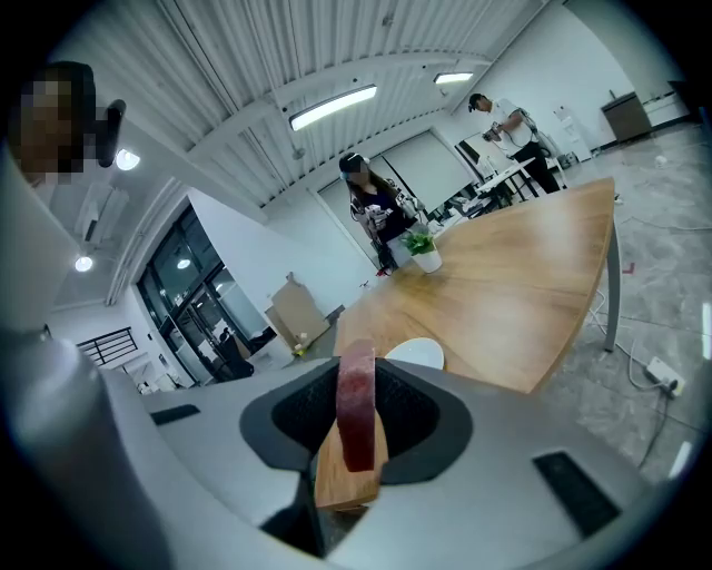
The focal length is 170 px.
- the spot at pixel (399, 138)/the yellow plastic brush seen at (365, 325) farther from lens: not in the image
- camera proximity the meat seen at (357, 406) vs the spot at pixel (388, 129): meat seen at (357, 406)
- depth of the plate seen at (414, 352) (metres): 0.32
- potted plant position in the image: (421, 253)
